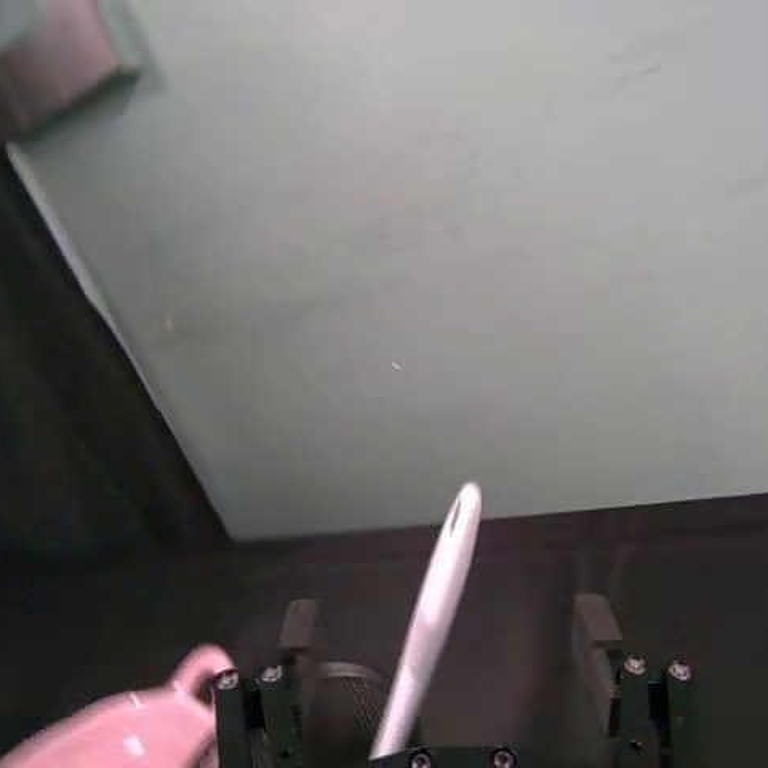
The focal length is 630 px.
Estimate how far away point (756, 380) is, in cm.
68.0
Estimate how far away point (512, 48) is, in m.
0.62
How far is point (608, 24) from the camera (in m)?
0.58
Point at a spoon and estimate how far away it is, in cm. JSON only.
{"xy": [440, 575], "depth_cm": 19.3}
